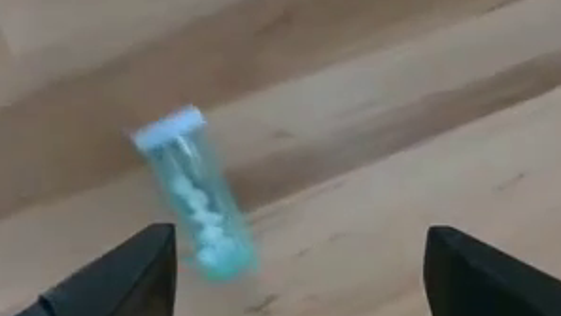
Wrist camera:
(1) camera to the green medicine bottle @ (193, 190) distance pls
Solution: The green medicine bottle @ (193, 190) sits about 0.250 metres away.
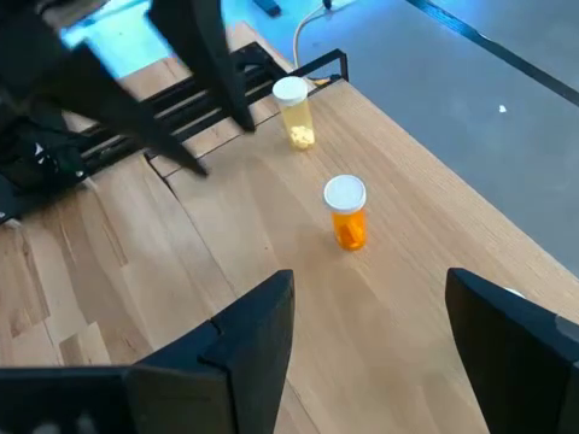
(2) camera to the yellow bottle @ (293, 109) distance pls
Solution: The yellow bottle @ (293, 109) sits about 0.314 metres away.
